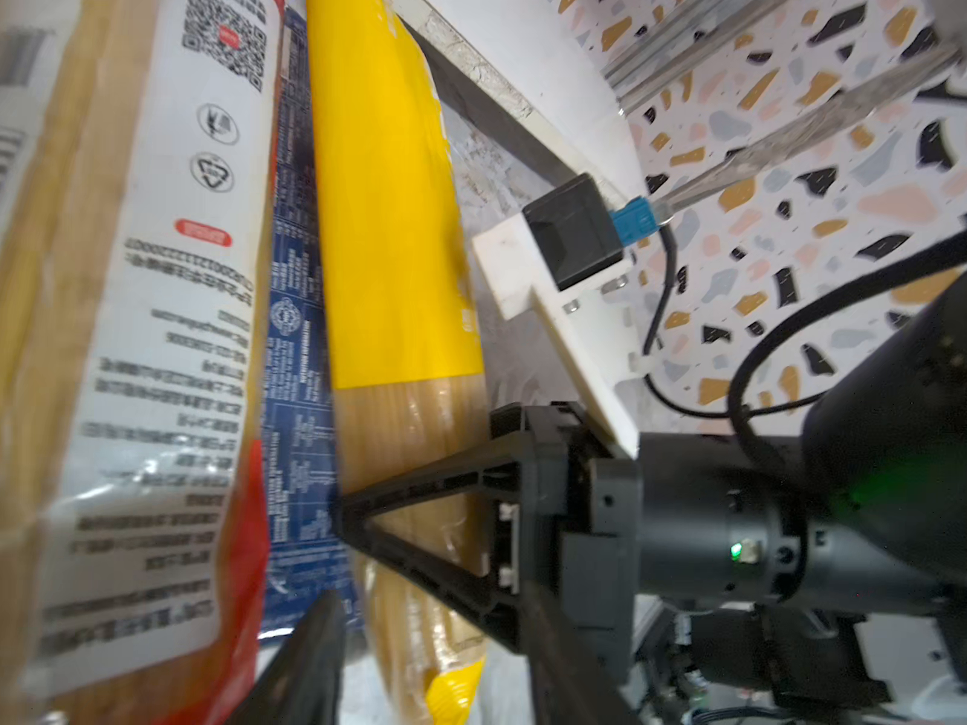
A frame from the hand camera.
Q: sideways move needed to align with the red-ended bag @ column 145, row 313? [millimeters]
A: 66 mm left to line up with the red-ended bag @ column 145, row 313.
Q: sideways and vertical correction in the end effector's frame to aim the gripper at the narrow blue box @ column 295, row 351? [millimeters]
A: The sideways and vertical offset from the gripper's axis to the narrow blue box @ column 295, row 351 is 54 mm left and 24 mm up.
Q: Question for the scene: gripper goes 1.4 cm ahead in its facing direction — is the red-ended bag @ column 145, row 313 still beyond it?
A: Yes.
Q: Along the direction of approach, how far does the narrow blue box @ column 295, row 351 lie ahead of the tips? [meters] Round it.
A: Roughly 0.09 m.
